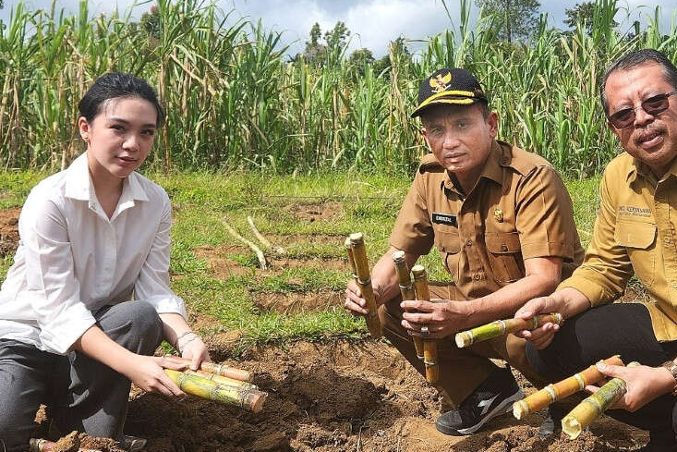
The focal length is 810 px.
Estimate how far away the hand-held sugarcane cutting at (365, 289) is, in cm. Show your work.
Endpoints: (353, 233), (374, 338)
Actual size ~ 37.6 cm
Size in the image = sqrt((374 - 353)**2 + (338 - 233)**2) = 107 px
Depth = focal length * actual size / size in the image = 810 * 37.6 / 107 = 284.6 cm
